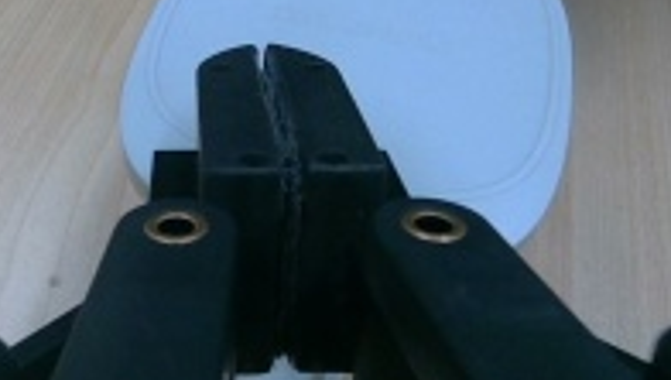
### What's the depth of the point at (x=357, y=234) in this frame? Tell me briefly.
Looks like 87 mm.

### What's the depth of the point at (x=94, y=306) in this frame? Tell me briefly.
Looks like 64 mm.

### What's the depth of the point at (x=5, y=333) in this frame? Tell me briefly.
Looks like 213 mm.

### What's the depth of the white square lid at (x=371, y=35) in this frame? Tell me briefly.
Looks like 141 mm.

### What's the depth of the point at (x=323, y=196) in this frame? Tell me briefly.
Looks like 85 mm.

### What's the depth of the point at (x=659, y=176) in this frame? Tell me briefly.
Looks like 282 mm.

